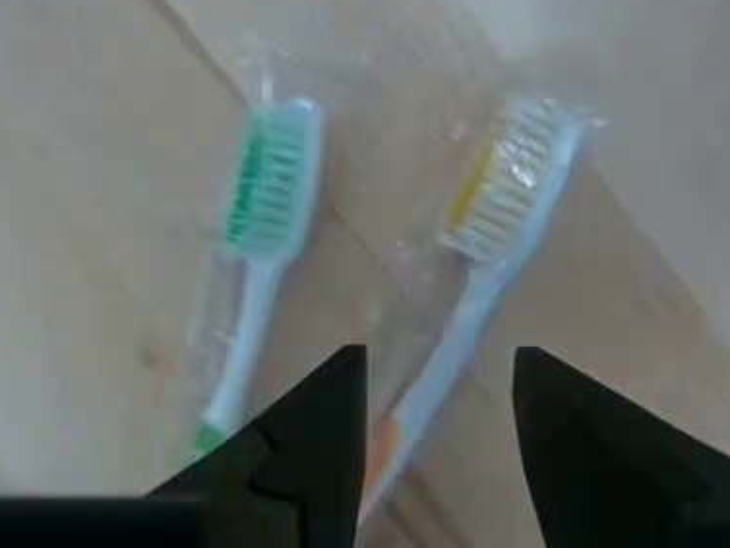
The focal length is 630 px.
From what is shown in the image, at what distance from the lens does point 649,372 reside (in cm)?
12.2

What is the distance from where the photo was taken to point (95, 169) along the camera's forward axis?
4.94 inches

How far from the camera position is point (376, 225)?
0.399ft

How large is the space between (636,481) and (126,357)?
101 millimetres

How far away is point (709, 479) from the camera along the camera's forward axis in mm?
61

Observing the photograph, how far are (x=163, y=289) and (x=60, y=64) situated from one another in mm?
48

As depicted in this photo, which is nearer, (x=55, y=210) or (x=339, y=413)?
(x=339, y=413)

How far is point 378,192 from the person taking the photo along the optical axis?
0.12 metres

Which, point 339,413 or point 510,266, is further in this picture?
point 510,266

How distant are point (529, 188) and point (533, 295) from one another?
2.1cm

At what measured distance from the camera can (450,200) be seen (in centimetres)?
12.0

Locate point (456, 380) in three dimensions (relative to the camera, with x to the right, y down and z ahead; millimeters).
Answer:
(18, 21, 123)

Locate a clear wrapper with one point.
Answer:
[483, 272]

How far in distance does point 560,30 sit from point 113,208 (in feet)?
0.30

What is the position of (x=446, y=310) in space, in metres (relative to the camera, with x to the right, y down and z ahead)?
(0.016, 0.007, 0.122)

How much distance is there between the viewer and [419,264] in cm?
12.2

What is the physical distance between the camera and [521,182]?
0.370 ft
